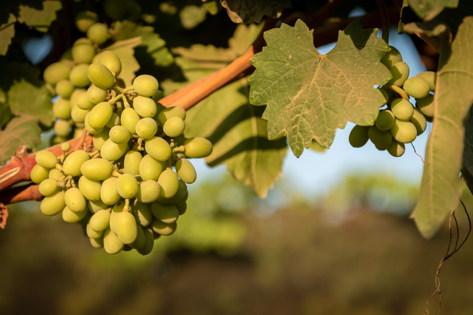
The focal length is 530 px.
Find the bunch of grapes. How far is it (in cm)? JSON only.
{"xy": [399, 108], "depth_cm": 37.4}
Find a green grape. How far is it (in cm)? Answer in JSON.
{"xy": [126, 227], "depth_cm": 37.9}
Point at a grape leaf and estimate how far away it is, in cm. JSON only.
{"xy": [318, 82], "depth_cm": 38.0}
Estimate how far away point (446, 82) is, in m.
0.345
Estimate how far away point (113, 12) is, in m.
0.521
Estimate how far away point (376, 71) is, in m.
0.367
